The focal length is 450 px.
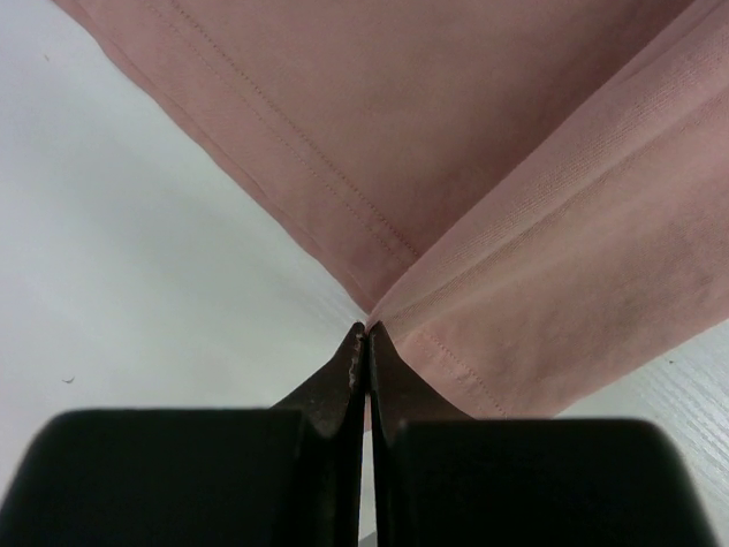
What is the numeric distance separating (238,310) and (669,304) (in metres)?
0.170

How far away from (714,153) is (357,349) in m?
0.121

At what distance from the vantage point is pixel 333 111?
0.507 feet

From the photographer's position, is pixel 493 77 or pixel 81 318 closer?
pixel 493 77

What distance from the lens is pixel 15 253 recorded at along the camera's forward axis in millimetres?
223

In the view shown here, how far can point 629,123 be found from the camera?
130mm

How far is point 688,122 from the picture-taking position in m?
0.129

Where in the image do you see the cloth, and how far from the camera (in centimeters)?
[490,157], 14.8 centimeters

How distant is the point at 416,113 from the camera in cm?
14.8

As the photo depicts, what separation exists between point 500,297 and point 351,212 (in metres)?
0.064

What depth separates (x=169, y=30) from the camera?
0.156m

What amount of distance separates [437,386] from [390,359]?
90 mm

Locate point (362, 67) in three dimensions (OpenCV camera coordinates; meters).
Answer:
(-0.001, -0.067, 0.146)

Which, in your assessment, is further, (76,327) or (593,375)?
(76,327)

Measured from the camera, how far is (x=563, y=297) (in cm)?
16.4

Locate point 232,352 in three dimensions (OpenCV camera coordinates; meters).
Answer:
(-0.063, 0.038, 0.215)

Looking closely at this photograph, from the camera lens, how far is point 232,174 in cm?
17.5

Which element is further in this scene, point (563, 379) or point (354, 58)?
point (563, 379)
